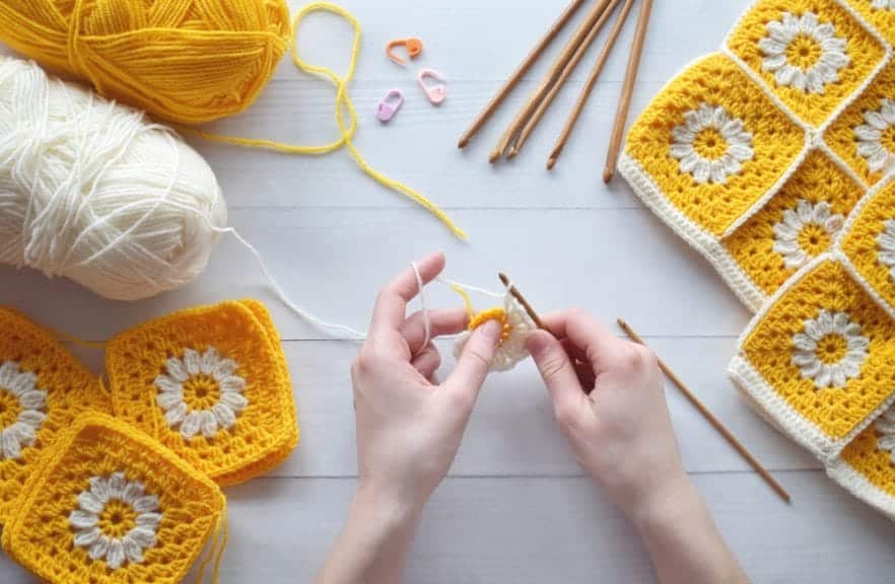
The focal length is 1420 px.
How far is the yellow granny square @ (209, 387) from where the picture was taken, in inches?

33.6

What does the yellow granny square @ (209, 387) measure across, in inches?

4.0

